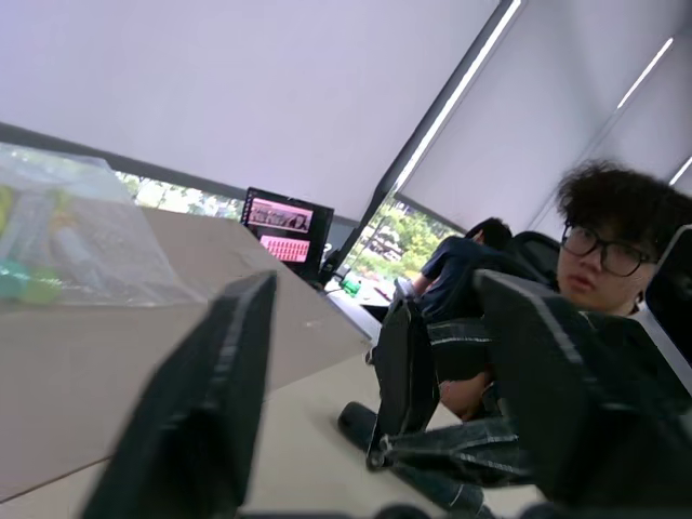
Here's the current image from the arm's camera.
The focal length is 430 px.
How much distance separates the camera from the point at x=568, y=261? about 83.8 centimeters
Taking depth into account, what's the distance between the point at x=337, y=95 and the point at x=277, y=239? about 38.4 centimeters
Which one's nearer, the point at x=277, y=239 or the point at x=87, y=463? the point at x=87, y=463
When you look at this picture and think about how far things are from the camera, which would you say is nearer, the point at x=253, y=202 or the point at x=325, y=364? the point at x=325, y=364
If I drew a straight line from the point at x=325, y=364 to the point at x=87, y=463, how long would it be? about 29.2 centimeters
